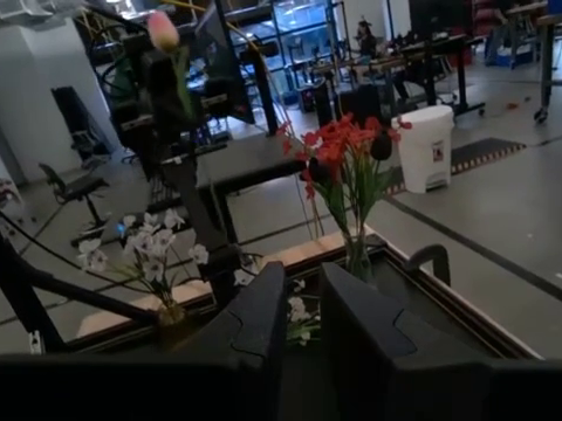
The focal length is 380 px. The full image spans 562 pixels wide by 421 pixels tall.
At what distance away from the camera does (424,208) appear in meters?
2.891

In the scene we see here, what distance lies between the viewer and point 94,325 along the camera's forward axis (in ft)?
2.789

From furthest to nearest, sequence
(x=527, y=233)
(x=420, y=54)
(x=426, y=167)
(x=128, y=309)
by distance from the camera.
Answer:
1. (x=420, y=54)
2. (x=426, y=167)
3. (x=527, y=233)
4. (x=128, y=309)

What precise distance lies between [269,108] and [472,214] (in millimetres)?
1750

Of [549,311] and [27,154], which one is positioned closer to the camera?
[549,311]

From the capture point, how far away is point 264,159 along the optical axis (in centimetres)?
134.9

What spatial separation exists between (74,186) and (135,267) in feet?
11.073

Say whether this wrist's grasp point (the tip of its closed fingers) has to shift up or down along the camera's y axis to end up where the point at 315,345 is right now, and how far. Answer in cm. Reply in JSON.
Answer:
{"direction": "down", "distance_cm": 21.5}

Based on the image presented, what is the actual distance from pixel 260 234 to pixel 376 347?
3.050 meters

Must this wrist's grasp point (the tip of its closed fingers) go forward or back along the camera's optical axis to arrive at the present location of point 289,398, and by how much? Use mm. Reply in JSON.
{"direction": "forward", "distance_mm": 464}

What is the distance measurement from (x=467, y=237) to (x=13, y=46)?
610.1cm

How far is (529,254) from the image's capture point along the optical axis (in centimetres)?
212.3

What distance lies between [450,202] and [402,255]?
2.284 m

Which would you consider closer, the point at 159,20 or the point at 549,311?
the point at 159,20

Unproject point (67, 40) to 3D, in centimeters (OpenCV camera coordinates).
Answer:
(-304.8, -242.6, 531.1)

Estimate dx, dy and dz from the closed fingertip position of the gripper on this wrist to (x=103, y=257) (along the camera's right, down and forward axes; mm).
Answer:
(-253, 46, 409)

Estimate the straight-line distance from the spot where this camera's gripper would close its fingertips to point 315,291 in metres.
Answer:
0.715

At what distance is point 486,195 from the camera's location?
284.9 centimetres

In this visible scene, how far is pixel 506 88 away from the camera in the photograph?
536.2 cm

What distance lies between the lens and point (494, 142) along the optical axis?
3803 millimetres

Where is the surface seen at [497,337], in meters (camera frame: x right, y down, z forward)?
(0.324, 0.191, 0.581)

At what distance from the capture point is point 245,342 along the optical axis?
6.2 centimetres

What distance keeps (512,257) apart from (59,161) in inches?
235.60

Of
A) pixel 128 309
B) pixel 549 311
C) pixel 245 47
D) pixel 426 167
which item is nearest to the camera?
pixel 128 309

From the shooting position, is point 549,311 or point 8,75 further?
point 8,75

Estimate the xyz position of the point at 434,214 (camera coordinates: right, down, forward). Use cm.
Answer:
(109.4, 3.0, 276.0)

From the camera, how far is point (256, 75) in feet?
4.951
